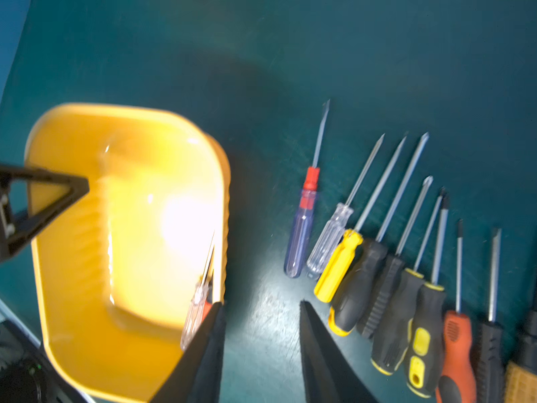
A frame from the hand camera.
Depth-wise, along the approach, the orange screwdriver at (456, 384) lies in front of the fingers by 3.8 cm.
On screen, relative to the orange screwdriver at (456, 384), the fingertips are higher.
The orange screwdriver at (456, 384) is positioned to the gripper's right.
